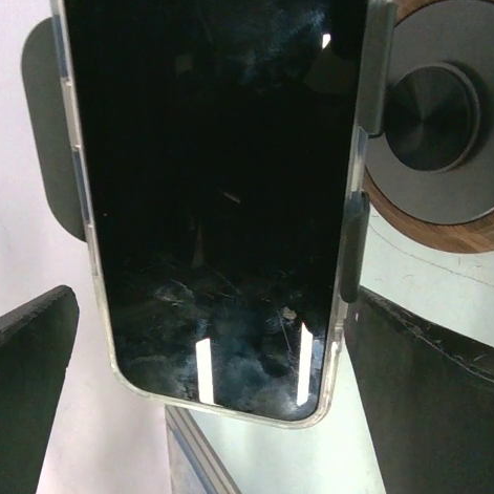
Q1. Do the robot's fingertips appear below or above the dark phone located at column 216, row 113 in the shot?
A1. below

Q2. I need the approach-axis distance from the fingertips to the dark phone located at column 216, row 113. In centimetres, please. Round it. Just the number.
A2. 1

